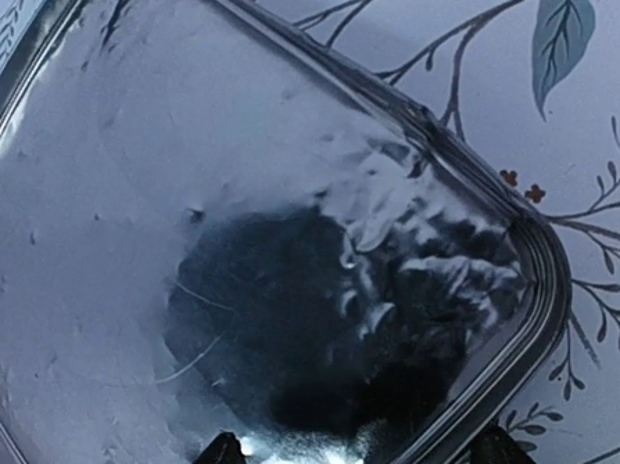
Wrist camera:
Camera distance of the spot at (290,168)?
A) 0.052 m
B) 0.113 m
B)

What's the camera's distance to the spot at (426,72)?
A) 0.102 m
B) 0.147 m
A)

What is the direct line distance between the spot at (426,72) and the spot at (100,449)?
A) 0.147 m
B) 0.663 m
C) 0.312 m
A)

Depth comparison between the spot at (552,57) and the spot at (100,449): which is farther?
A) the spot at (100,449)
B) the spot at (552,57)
A)

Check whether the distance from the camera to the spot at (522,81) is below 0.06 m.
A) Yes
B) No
B)

